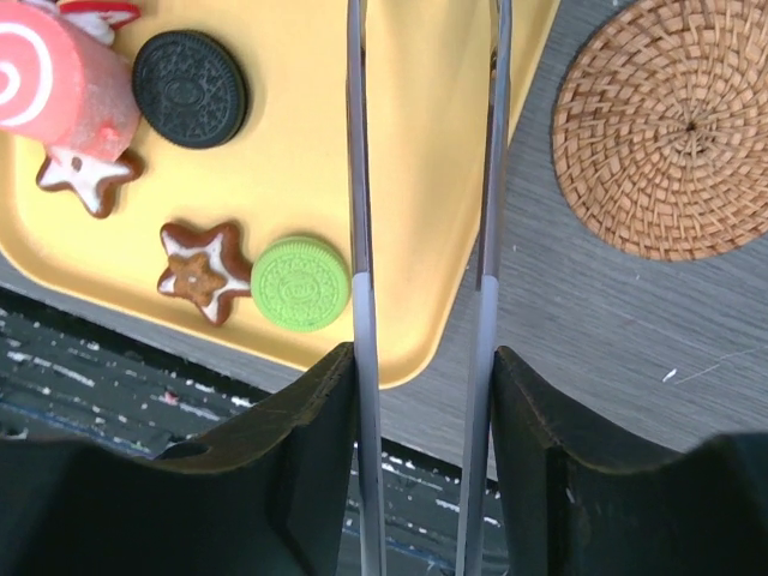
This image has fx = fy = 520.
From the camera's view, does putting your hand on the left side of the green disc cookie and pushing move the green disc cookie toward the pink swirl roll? No.
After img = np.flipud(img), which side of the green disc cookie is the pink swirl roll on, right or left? Left.
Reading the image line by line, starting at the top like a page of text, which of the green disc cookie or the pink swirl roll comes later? The green disc cookie.
